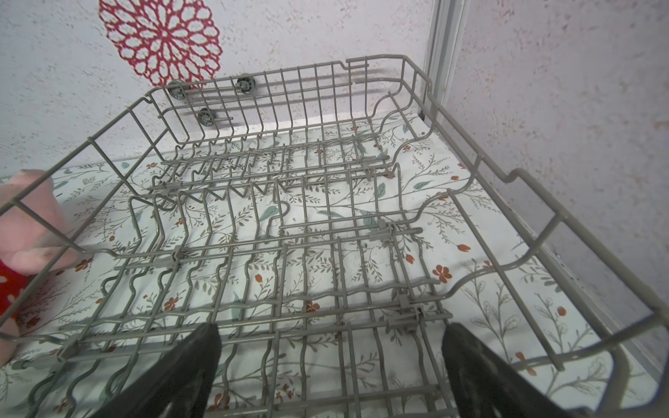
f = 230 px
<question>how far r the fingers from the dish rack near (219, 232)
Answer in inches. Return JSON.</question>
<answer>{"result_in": 9.1}</answer>
